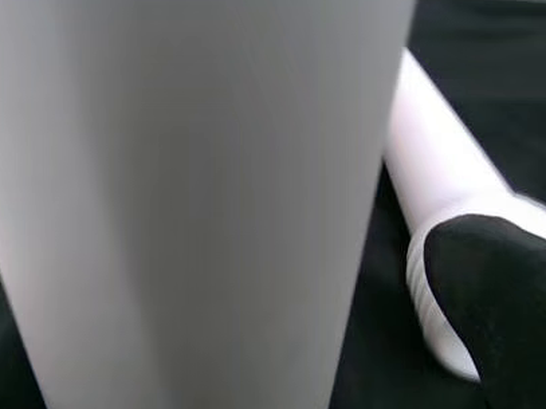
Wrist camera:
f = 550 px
What's the distance between the surface at (90, 145) and the surface at (78, 177) (mm)? No need to be exact. Answer in a sentence. -> That's roughly 4 mm.
how about the surface at (24, 338), is it farther than 30 mm from the camera
Yes or no? -> Yes
Range to the surface at (279, 185) (mm)? No need to be exact. Tell me briefly. -> Roughly 54 mm.
The surface at (278, 69) and the surface at (279, 185): distance (mm)? No need to be exact. Tell me briefly. -> 12 mm
what depth is the surface at (446, 258) at
Measure in mm. No need to be exact. Tell me briefly. -> Depth: 96 mm.
Need depth of the surface at (278, 69) from the camera. Measure in mm. No need to be exact. Tell me briefly. -> Estimated at 47 mm.
Taking depth into account, what's the distance between the surface at (24, 338) and the surface at (183, 247) (mm)? No need to be exact. Tell me briefly. -> Somewhere around 23 mm.
